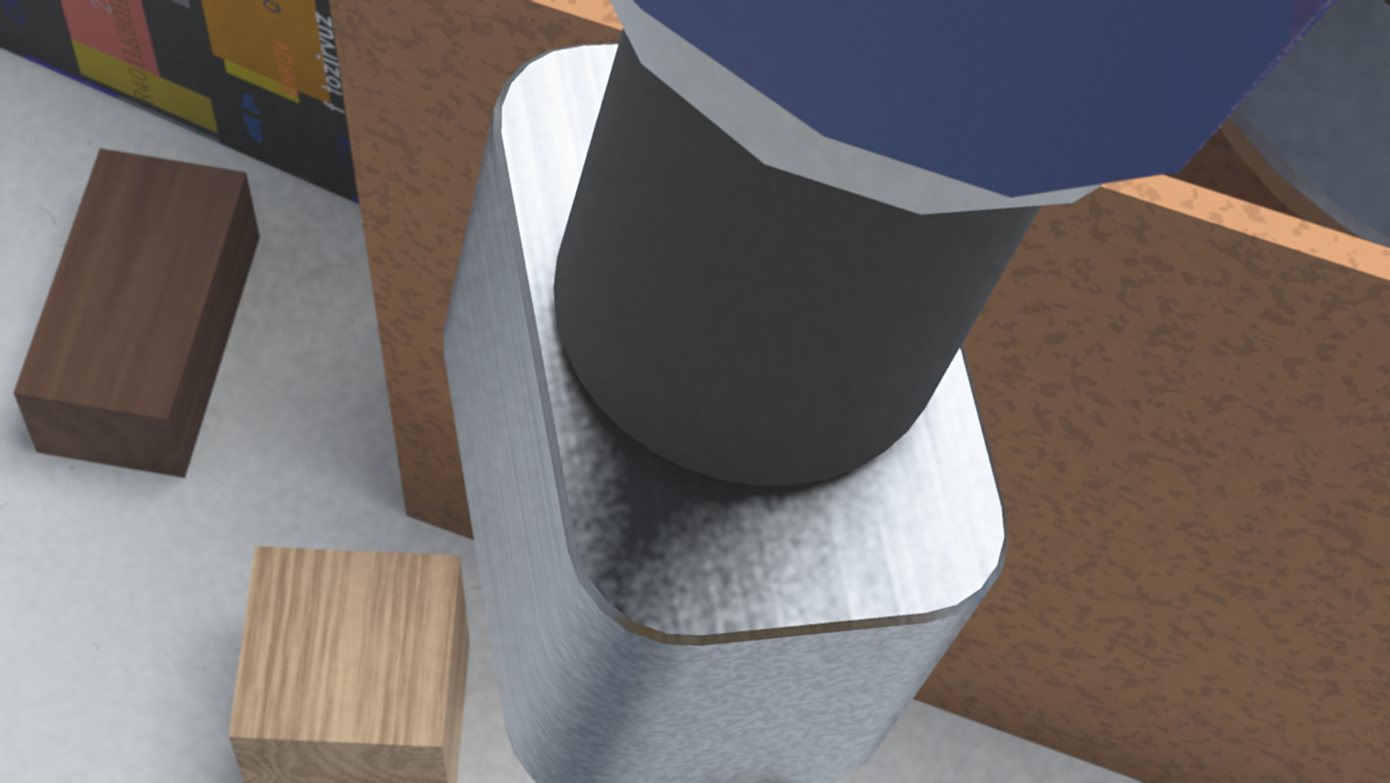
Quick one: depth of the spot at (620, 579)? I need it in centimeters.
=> The spot at (620, 579) sits about 31.4 cm away.
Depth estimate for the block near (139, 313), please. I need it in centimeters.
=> Approximately 65.2 cm.
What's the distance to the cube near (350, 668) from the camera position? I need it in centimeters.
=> The depth is 59.0 cm.
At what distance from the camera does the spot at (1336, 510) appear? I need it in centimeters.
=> Somewhere near 50.2 cm.
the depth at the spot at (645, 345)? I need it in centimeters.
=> Close to 30.4 cm.
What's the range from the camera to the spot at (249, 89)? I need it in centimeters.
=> Around 68.1 cm.
